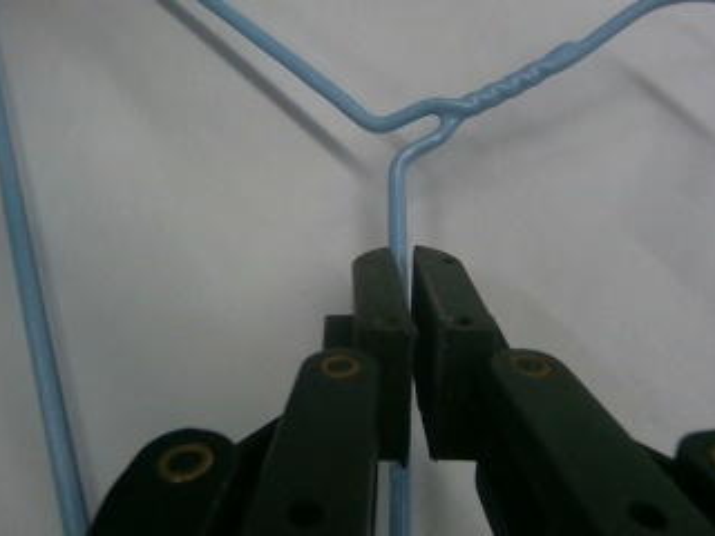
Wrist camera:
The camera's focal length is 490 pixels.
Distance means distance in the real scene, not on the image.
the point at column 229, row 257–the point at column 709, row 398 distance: 126 mm
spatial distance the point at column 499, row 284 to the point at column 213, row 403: 79 mm
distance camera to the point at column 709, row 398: 118 mm
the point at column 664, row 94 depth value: 146 mm
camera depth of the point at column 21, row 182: 140 mm
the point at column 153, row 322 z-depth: 127 mm
